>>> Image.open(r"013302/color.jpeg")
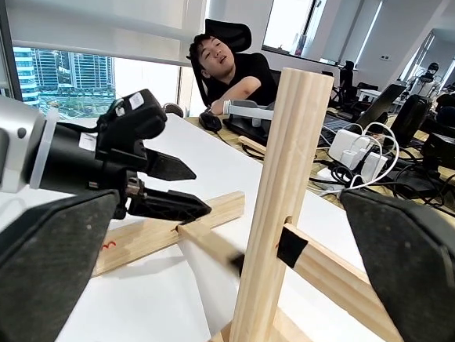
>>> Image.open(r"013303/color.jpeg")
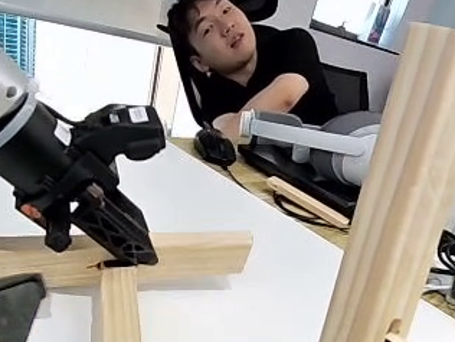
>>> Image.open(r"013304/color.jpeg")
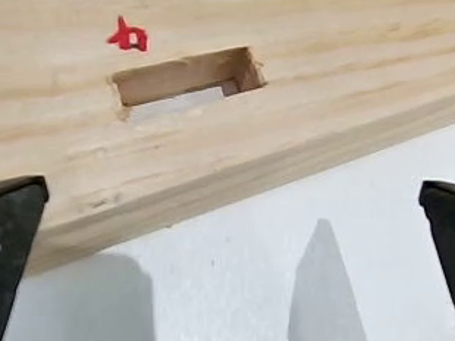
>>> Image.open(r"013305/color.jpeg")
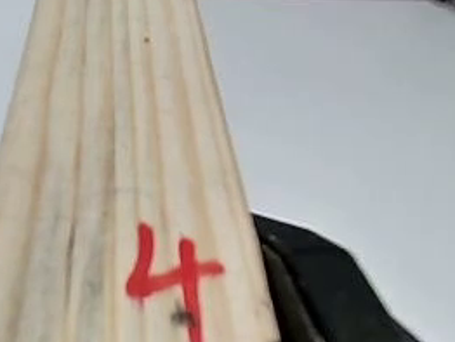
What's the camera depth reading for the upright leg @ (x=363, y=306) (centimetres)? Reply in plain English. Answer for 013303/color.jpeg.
The camera is separated from the upright leg @ (x=363, y=306) by 13.5 centimeters.

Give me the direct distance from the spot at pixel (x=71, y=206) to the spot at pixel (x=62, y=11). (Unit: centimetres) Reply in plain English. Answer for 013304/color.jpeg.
Between the spot at pixel (x=71, y=206) and the spot at pixel (x=62, y=11), the distance is 5.8 centimeters.

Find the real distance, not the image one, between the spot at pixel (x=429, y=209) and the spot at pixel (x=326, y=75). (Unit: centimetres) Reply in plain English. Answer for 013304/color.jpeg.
The direct distance between the spot at pixel (x=429, y=209) and the spot at pixel (x=326, y=75) works out to 5.7 centimeters.

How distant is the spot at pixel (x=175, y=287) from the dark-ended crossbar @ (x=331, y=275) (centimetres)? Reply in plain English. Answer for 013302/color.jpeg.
The segment joining the dark-ended crossbar @ (x=331, y=275) and the spot at pixel (x=175, y=287) has a length of 17.0 centimeters.

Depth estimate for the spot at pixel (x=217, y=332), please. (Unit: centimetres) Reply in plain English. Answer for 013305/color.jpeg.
From where the picture was taken, the spot at pixel (x=217, y=332) is about 6.3 centimeters away.

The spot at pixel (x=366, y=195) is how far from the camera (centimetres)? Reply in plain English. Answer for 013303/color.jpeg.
The photo places the spot at pixel (x=366, y=195) at a depth of 13.7 centimeters.

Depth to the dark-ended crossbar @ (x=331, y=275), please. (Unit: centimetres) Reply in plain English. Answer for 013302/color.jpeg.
Along the camera's viewing axis, the dark-ended crossbar @ (x=331, y=275) is 14.3 centimeters out.

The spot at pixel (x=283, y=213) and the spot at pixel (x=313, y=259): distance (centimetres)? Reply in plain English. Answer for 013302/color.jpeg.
Measured in 3D, the distance from the spot at pixel (x=283, y=213) to the spot at pixel (x=313, y=259) is 3.4 centimeters.

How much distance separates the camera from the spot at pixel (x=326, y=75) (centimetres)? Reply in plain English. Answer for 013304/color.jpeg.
In camera coordinates, the spot at pixel (x=326, y=75) has a depth of 13.7 centimeters.

